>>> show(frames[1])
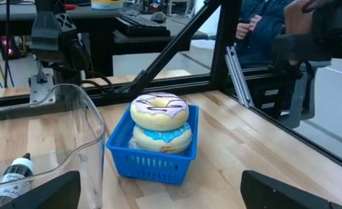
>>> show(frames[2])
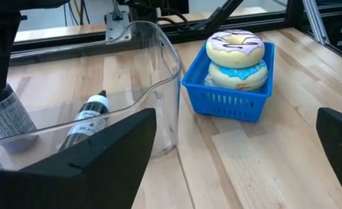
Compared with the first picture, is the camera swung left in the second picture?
yes
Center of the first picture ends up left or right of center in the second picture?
right
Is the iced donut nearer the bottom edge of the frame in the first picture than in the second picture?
yes
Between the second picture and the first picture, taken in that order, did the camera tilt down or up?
up
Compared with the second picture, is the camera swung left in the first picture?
no
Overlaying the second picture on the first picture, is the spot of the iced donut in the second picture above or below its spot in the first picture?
above
